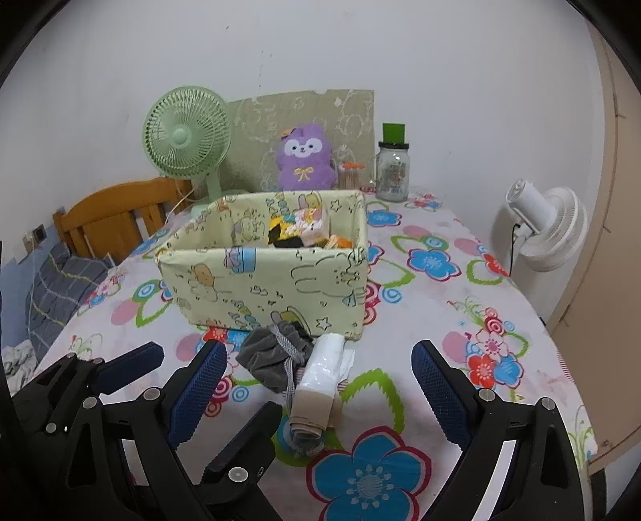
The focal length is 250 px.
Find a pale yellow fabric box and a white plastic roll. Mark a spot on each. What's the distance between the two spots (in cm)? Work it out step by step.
Pale yellow fabric box: at (219, 268), depth: about 18.7 cm
White plastic roll: at (321, 375), depth: about 17.8 cm
Difference in the image plane: about 11.6 cm
Depth difference = 18.7 - 17.8 = 0.9 cm
Straight-line distance = sqrt(difference in the image plane^2 + depth difference^2) = sqrt(11.6^2 + 0.9^2) = 11.6 cm
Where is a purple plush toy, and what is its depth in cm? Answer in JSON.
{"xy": [303, 154], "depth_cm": 52.3}
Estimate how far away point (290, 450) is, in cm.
14.3
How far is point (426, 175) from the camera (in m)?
0.62
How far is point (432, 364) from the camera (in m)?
0.09
